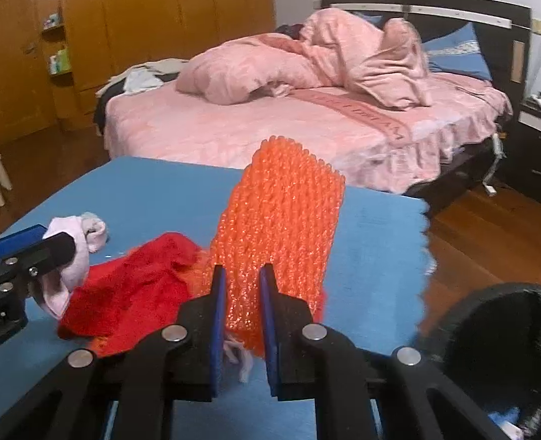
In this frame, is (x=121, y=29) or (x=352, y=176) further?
(x=121, y=29)

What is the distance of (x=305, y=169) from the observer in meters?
0.184

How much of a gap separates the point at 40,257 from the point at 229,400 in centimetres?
16.7

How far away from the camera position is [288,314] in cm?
9.2

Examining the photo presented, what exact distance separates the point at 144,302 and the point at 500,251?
1.300 metres

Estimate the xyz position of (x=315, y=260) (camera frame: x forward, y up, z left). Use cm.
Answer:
(15.5, -2.1, -2.3)

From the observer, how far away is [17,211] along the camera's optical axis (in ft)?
4.631

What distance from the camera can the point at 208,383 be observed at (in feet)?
0.209

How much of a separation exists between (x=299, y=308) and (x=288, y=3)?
3.685m

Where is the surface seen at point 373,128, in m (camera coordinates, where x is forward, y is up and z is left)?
(0.827, 0.256, -0.300)

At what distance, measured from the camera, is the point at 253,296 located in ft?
0.438

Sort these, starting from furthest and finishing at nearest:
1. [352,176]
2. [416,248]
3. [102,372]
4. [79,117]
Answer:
1. [79,117]
2. [352,176]
3. [416,248]
4. [102,372]

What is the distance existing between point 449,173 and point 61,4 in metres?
3.487

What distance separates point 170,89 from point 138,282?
1311mm

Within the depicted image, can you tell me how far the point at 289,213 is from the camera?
164 mm

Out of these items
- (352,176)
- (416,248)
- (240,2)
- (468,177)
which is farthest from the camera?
(240,2)

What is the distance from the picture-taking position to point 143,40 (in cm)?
249.8

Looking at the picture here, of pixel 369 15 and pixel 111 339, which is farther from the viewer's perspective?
pixel 369 15

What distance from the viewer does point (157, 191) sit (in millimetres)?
464

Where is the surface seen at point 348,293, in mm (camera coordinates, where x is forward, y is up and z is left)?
(293, -73, -78)

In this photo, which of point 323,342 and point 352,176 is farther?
point 352,176

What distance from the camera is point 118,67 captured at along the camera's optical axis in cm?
249.8

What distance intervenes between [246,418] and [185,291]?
128 mm
